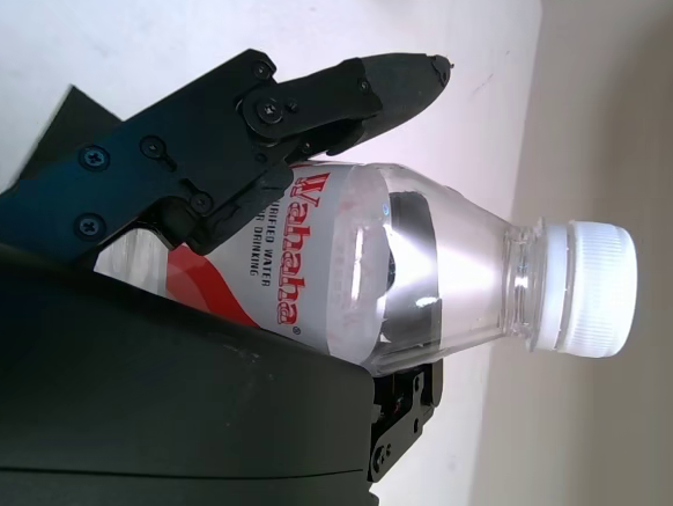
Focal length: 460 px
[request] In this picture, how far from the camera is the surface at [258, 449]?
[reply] Around 0.070 m.
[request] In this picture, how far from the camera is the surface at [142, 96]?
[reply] Around 0.198 m.
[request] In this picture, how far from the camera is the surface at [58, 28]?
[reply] Around 0.169 m.
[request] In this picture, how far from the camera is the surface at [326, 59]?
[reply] Around 0.310 m.
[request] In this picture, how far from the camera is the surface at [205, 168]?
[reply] Around 0.076 m.
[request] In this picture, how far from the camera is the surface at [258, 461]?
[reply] Around 0.070 m.
